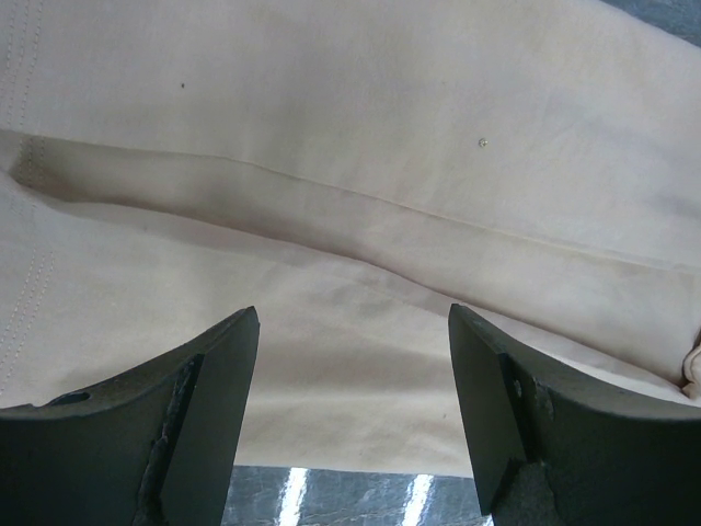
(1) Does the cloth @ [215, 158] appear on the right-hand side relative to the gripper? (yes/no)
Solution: No
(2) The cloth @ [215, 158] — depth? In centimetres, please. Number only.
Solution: 17.5
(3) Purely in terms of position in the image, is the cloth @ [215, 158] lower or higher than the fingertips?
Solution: Higher
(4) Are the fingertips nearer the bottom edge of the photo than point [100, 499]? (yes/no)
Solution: No
